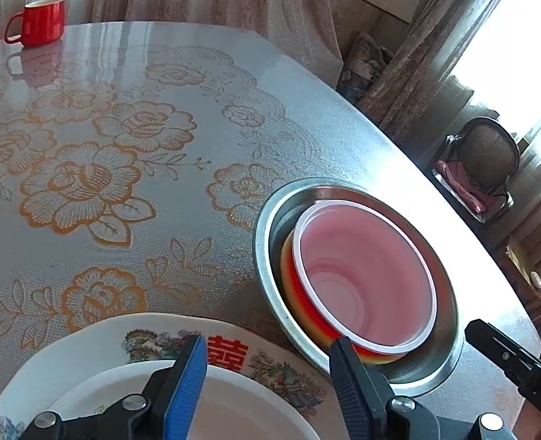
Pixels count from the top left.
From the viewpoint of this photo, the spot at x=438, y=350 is 18.3 centimetres away.
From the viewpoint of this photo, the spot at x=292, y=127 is 41.4 centimetres away.
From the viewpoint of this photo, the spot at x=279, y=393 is 14.3 centimetres away.
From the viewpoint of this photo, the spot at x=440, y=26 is 169.6 centimetres away.
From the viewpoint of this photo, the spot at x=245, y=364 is 14.5 centimetres away.
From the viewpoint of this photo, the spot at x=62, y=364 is 10.8 centimetres away.
